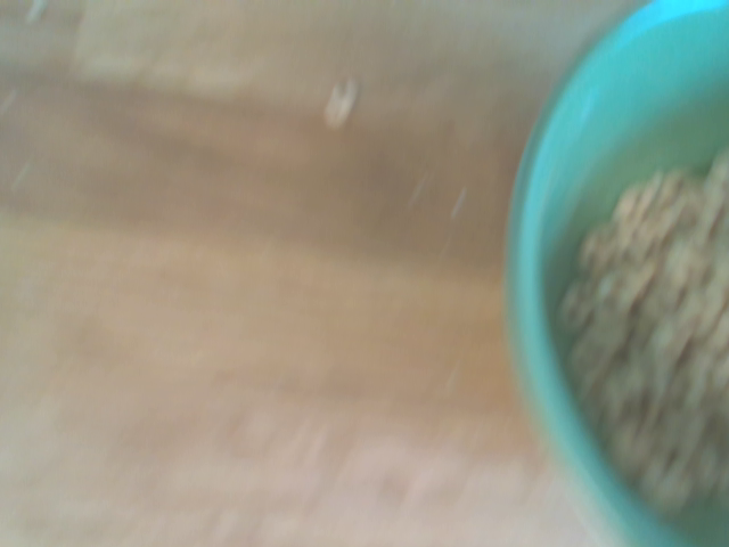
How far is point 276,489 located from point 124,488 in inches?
1.75

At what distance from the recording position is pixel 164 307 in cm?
21.8

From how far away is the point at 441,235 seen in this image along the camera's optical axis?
0.769 ft

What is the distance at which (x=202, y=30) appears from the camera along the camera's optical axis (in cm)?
23.9

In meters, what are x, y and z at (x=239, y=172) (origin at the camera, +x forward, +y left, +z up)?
(0.231, 0.042, 0.035)

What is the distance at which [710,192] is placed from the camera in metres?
0.237

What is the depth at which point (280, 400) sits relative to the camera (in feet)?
0.710

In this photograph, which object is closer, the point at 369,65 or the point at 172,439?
the point at 172,439

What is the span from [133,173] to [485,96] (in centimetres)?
12.4

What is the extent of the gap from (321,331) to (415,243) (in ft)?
0.143

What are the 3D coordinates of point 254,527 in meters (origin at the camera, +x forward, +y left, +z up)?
(0.208, 0.033, -0.075)

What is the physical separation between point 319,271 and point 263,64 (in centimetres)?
7.6

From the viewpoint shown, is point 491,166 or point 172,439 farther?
point 491,166

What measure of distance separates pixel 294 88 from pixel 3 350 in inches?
4.92

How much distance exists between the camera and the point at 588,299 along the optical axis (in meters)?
0.227

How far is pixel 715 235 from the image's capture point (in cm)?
23.0

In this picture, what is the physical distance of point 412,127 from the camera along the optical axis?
242 millimetres

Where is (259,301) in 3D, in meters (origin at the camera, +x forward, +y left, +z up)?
(0.222, 0.034, -0.008)

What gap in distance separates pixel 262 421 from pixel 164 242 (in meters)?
0.065

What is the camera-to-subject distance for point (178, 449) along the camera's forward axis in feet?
0.689

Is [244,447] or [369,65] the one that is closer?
[244,447]
